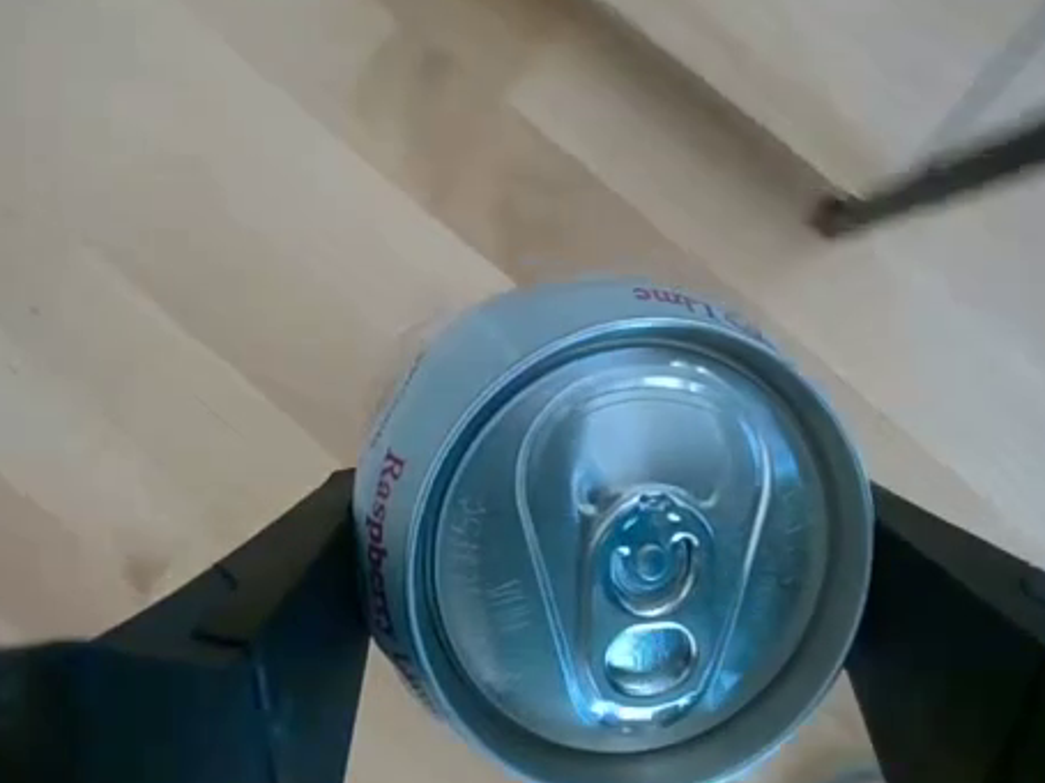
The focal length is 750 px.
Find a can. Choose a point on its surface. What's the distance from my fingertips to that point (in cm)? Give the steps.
Where the fingertips would meet: pixel (613, 514), depth: about 10.9 cm
Can: pixel (615, 507), depth: about 8.1 cm
Forward = object depth - fingertip depth = 8.1 - 10.9 = -2.8 cm
Right of the fingertips: about -0.2 cm
Down from the fingertips: about -0.5 cm
Distance = sqrt(forward^2 + right^2 + down^2) = sqrt((-2.8)^2 + (-0.2)^2 + (-0.5)^2) = 2.9 cm
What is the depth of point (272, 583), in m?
0.071
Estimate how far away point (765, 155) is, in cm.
26.2
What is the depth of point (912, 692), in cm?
7.9
